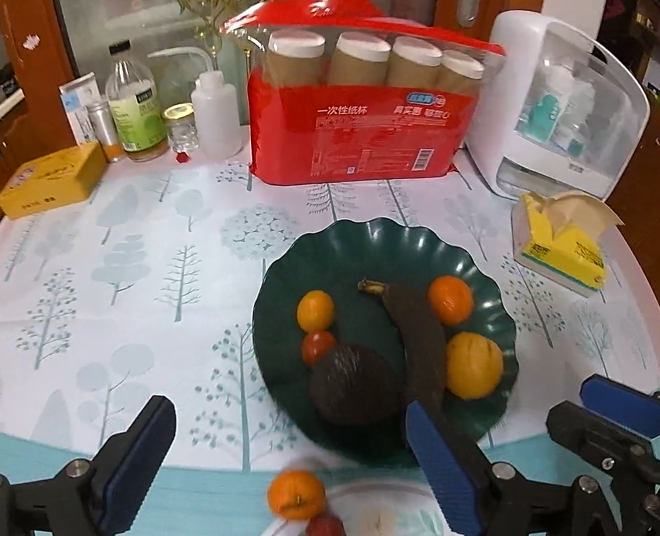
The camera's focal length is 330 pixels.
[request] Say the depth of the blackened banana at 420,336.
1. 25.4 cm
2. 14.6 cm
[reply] 1
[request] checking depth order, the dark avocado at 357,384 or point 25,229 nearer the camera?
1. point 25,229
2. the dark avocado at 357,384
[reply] 2
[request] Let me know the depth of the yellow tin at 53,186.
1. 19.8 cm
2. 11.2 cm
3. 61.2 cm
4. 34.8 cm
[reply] 4
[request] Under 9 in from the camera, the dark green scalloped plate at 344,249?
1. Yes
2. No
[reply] 2
